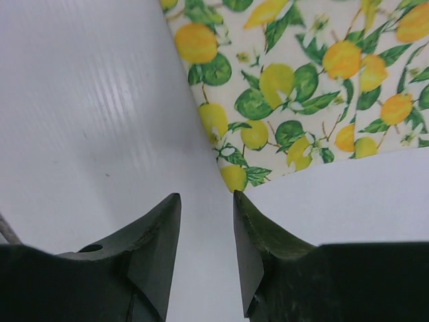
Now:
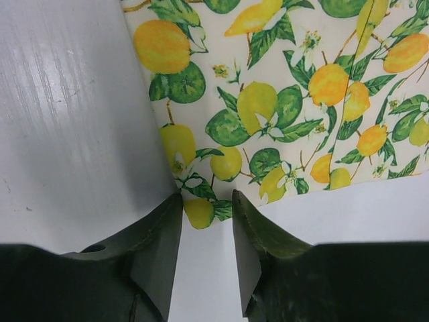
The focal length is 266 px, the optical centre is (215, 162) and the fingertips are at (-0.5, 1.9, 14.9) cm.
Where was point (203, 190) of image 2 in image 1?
[236, 158]
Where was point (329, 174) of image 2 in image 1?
[353, 143]
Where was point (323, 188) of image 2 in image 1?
[348, 156]
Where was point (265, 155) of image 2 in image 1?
[288, 127]
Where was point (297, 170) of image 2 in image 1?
[321, 140]
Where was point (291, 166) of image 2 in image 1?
[315, 136]
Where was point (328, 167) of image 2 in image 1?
[352, 137]
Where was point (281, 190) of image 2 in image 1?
[307, 159]
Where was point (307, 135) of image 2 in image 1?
[326, 107]
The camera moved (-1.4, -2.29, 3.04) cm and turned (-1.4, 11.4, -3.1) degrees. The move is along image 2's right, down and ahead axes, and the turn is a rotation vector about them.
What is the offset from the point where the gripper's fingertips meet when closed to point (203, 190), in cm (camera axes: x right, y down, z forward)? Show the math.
In image 1: (236, 158)
Lens distortion: small
With the camera's turn undone = (236, 158) rotated by (1.4, -11.4, 3.1) degrees = (183, 151)
Shift in y = 151 - 190 = -39 px
Pixels from centre = 151 - 162 = -11 px
Depth = (focal length × move down - pixels from centre × move ahead) / shift = (266 × (-2.29) - (-11) × 3.04) / (-39) = (-609.14 - (-33.44)) / (-39) = -575.7 / (-39) = 14.8 cm
Right of the camera = (x - centre x) × depth / focal length = (203 - 215) × 14.8 / 266 = -0.7 cm
Down from the camera = (y - centre y) × depth / focal length = (190 - 162) × 14.8 / 266 = 1.6 cm
From the fingertips = (right, down, depth) - fingertips = (-0.7, 1.6, 14.8) - (-0.5, 1.9, 14.9) = (-0.2, -0.3, -0.1) cm
Would closing now pinch that exact spot? yes
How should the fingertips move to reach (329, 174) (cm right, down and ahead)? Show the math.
In image 1: (353, 143)
Lens distortion: small
With the camera's turn undone = (353, 143) rotated by (1.4, -11.4, 3.1) degrees = (292, 144)
Shift in x = 292 - 329 = -37 px
Pixels from centre = 292 - 215 = 77 px
Depth = (focal length × move right - pixels from centre × move ahead) / shift = (266 × (-1.4) - 77 × 3.04) / (-37) = (-372.4 - 234.08) / (-37) = -606.48 / (-37) = 16.4 cm
Right of the camera = (x - centre x) × depth / focal length = (329 - 215) × 16.4 / 266 = 7.0 cm
Down from the camera = (y - centre y) × depth / focal length = (174 - 162) × 16.4 / 266 = 0.7 cm
From the fingertips = (right, down, depth) - fingertips = (7.0, 0.7, 16.4) - (-0.5, 1.9, 14.9) = (7.5, -1.2, 1.5) cm
Would closing now pinch that exact spot? no
